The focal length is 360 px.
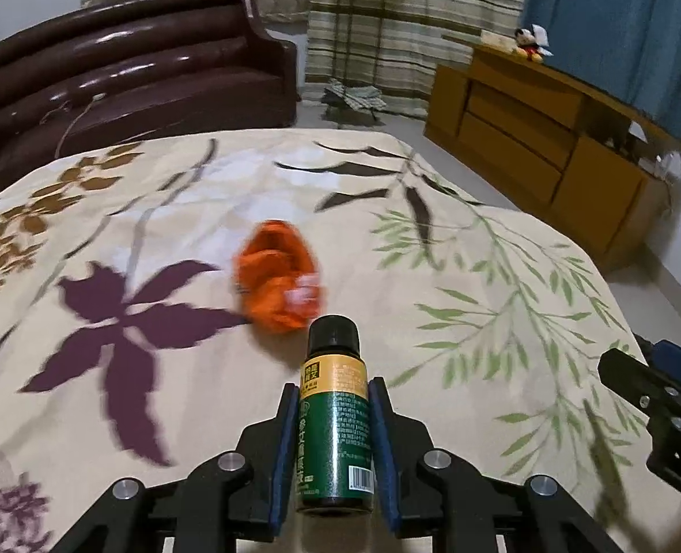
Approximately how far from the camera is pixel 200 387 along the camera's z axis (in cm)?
14.0

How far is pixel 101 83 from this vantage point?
1435 mm

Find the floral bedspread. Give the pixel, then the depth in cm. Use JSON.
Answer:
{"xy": [98, 242], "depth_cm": 20.5}

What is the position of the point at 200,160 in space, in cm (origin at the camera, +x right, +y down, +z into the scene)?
(-14.3, -12.3, 33.4)

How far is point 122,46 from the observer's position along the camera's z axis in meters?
1.470

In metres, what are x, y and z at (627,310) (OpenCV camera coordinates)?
(1.170, 0.106, 1.088)

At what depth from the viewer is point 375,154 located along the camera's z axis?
363 mm

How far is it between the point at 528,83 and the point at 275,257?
1575mm

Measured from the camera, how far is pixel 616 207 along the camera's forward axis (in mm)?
1008

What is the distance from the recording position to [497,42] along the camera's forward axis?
138.0cm

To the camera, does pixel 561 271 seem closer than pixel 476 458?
No

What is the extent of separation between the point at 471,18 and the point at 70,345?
8.204 ft

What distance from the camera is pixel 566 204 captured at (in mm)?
1245

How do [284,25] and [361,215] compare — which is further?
[284,25]

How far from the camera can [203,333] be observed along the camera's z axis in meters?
0.161

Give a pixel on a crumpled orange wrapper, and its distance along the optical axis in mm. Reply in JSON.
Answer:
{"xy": [279, 286], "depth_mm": 154}

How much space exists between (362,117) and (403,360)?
229.7 cm

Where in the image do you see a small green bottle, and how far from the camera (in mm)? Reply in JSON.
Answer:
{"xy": [337, 427], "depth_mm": 94}

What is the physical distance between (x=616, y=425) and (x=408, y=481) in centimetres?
15.2
